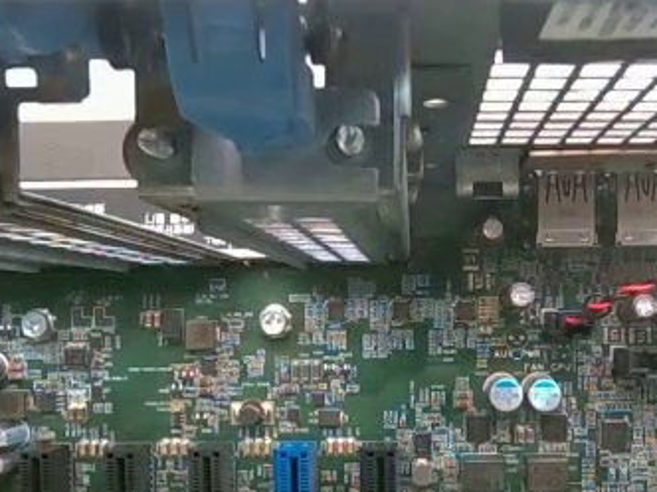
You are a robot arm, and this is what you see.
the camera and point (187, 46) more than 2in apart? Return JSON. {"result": true}
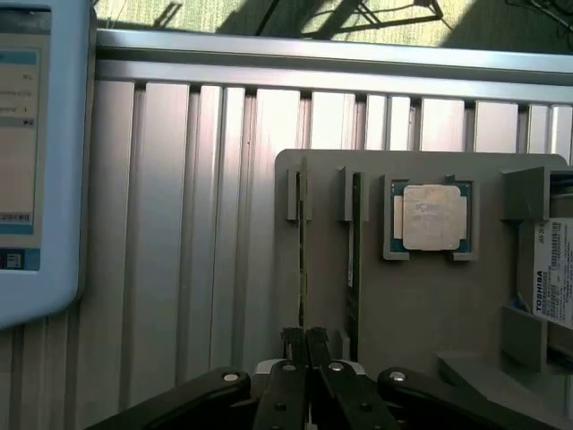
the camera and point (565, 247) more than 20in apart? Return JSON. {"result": false}
